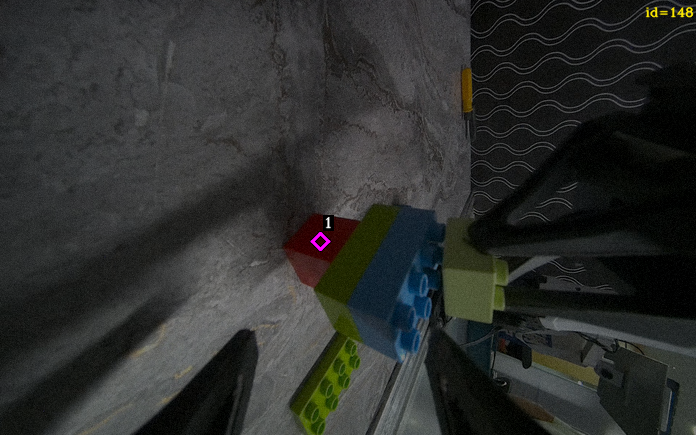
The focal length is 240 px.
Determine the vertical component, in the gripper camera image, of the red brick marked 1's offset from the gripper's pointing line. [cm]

up 0.7 centimeters

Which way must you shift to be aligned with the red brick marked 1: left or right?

left

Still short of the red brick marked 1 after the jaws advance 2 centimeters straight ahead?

yes

